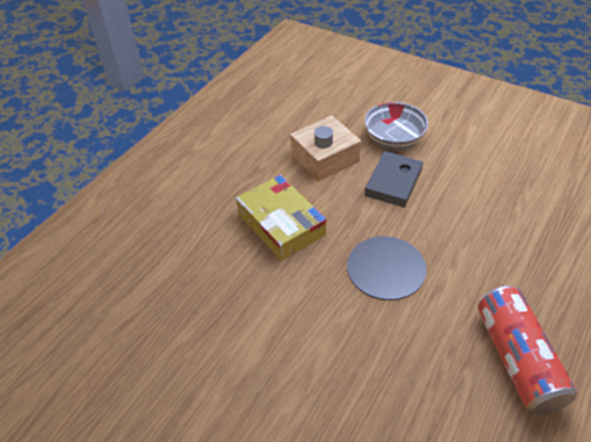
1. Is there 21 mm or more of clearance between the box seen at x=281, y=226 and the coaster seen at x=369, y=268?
Yes.
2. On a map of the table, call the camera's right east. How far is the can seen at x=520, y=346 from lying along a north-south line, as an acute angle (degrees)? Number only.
9
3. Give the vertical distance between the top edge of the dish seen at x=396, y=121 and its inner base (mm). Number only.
23
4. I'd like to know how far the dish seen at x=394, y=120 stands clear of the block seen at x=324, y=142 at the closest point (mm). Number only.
33
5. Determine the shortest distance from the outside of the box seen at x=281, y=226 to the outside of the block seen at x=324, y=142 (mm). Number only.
54
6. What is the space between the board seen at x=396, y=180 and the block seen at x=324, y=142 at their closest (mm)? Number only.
31
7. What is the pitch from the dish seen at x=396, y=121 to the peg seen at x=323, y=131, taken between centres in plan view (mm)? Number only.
130
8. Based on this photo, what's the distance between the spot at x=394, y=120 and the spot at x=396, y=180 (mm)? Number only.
151
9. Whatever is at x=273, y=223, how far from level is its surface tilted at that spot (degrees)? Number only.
0
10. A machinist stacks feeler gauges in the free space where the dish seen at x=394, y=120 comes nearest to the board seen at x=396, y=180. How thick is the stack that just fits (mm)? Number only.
13
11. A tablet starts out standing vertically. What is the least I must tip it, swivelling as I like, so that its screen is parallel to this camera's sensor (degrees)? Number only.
48
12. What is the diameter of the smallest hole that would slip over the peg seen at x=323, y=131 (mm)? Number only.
28
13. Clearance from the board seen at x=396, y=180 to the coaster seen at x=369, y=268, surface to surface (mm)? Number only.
61
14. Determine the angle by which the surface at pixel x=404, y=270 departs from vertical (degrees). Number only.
90
